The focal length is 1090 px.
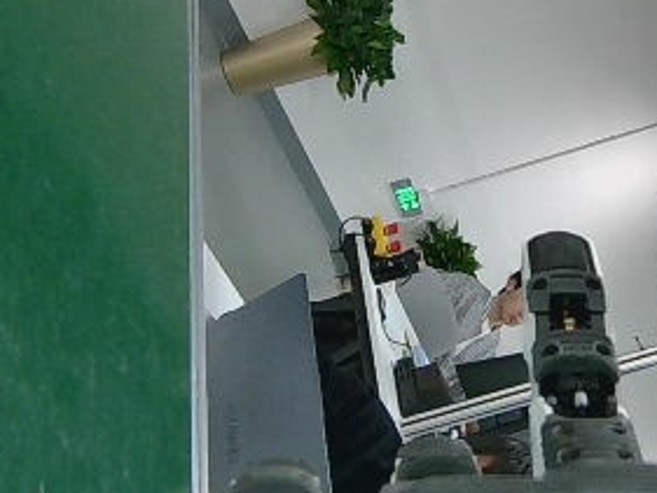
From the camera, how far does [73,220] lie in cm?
60.3

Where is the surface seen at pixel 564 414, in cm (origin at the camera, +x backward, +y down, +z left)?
(-20.6, 3.2, -4.5)

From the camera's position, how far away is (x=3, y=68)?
586mm

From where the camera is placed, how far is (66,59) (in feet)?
2.192

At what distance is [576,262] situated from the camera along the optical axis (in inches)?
8.98

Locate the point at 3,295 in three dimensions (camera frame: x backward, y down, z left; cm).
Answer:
(-50.9, 2.1, 14.3)

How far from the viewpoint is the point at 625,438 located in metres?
0.201

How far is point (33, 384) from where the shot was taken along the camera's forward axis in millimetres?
507

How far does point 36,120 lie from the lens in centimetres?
60.0

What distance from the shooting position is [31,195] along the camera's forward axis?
565 millimetres

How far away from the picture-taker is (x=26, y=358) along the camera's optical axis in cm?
50.9

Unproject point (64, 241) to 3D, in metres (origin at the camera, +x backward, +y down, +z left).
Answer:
(-0.585, -0.003, 0.135)
